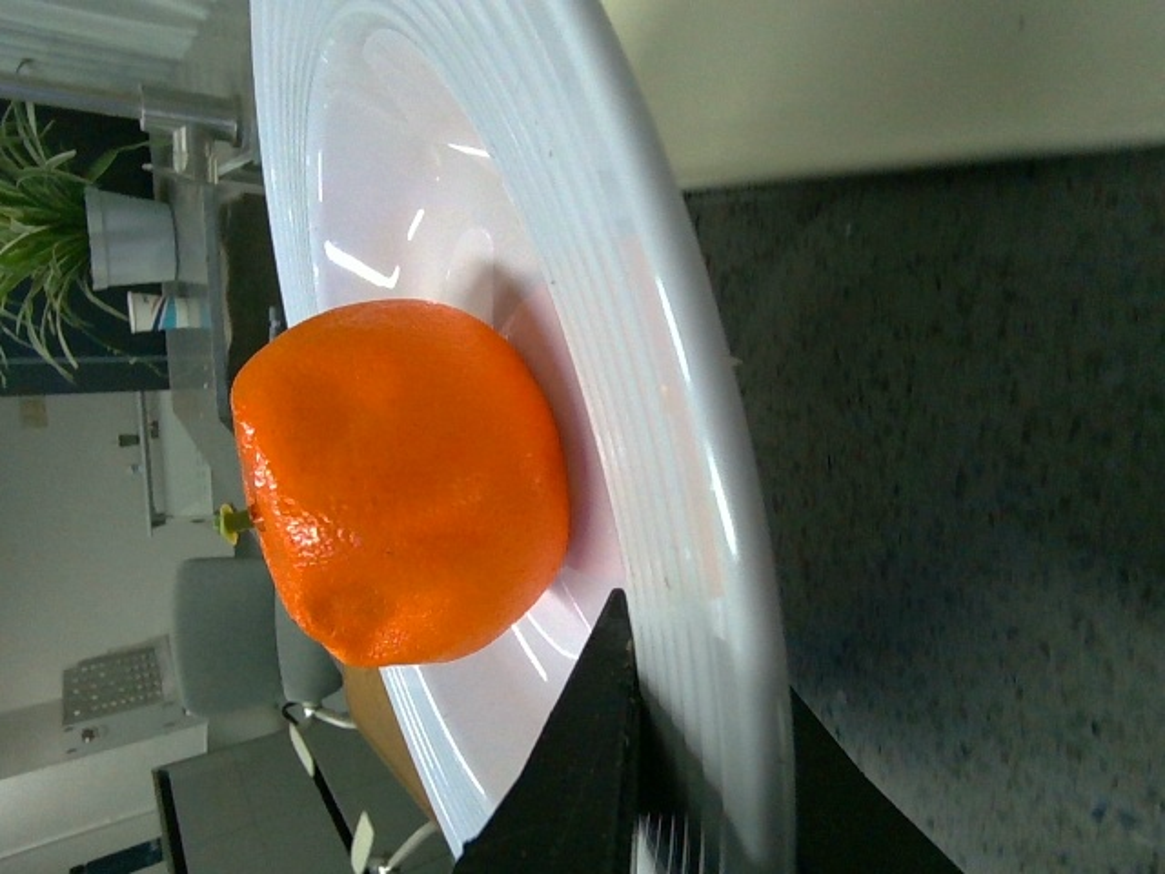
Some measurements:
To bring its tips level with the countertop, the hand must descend 10.0 cm.
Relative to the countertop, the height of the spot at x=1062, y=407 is 0.0 cm.
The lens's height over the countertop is 15.9 cm.
